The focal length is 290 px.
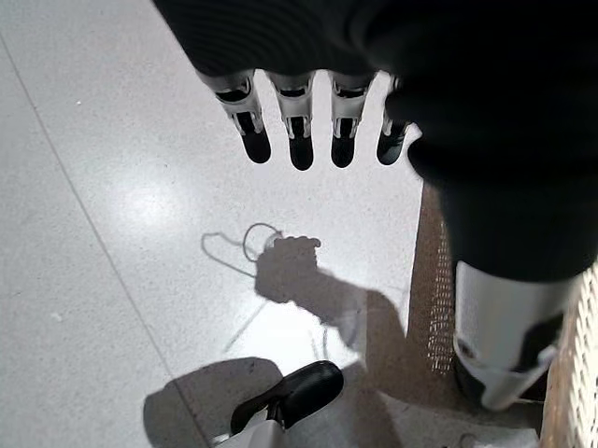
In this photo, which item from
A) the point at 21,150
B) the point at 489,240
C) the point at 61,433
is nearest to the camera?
the point at 489,240

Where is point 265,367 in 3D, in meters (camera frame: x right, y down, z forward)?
(-0.067, 0.212, 0.491)

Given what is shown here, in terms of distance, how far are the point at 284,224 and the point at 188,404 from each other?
0.335m

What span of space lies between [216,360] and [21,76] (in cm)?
66.8

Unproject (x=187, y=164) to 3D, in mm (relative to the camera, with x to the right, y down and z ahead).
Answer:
(-222, -143, 551)

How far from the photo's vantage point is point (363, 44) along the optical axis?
0.062 m

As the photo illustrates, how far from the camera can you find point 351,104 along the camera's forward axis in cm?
14.7

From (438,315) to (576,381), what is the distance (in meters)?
0.313

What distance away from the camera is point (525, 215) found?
0.064m

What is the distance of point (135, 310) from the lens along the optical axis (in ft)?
1.604

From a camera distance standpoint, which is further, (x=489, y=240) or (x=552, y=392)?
(x=552, y=392)

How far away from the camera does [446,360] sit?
0.514 m

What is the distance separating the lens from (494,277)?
7.9 centimetres

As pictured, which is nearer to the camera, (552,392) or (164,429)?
(552,392)

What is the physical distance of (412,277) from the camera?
541 millimetres

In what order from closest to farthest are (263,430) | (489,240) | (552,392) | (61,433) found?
1. (489,240)
2. (552,392)
3. (263,430)
4. (61,433)

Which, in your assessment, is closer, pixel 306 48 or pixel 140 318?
pixel 306 48

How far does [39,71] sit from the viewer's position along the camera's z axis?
570 millimetres

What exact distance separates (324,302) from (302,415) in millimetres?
178

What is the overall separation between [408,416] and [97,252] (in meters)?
0.597

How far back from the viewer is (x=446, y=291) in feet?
1.773

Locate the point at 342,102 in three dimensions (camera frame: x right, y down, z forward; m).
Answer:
(0.018, -0.070, 0.147)

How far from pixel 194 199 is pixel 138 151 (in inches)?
5.60
